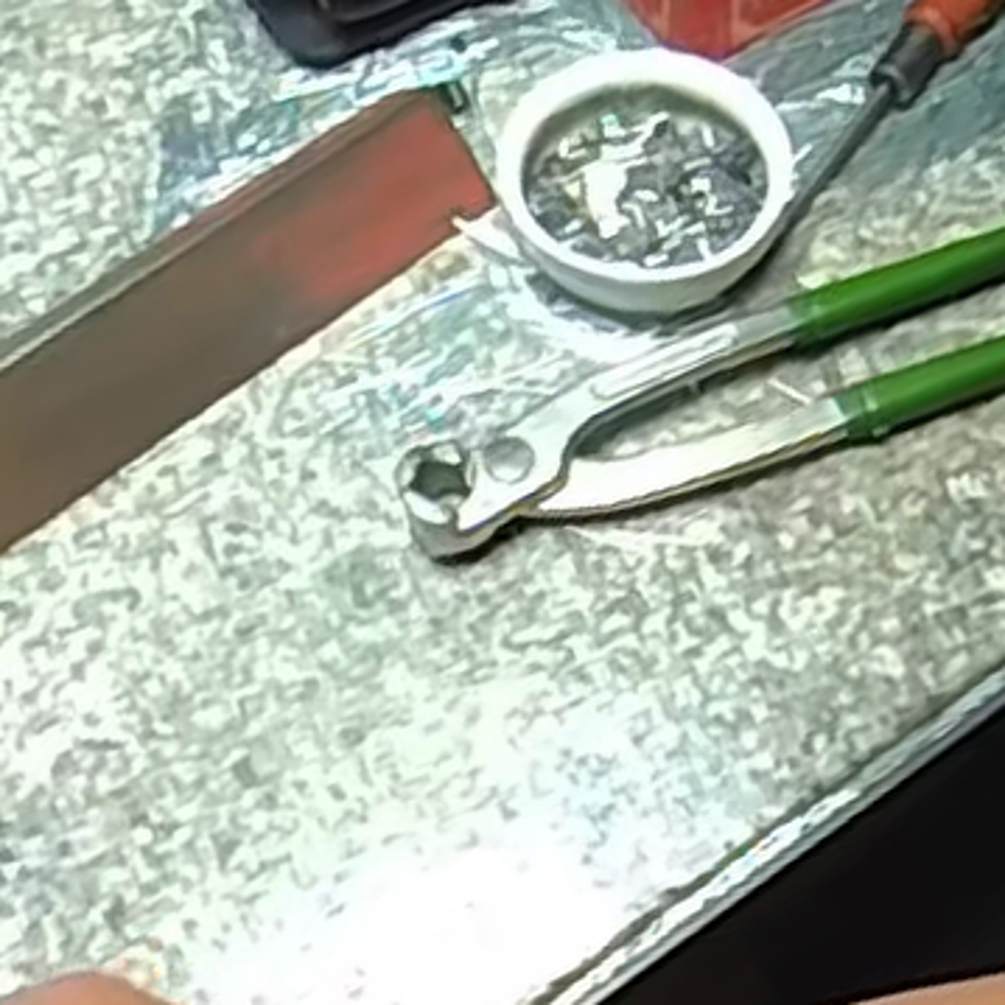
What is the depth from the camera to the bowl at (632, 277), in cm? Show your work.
Edge pixels: (492, 183), (796, 183)
Real size parallel to the image plane: about 7.7 cm
Apparent size = 796 - 492 = 304 px
Focal length: about 1740 px
Depth = focal length * real size / apparent size = 1740 * 7.7 / 304 = 44.1 cm
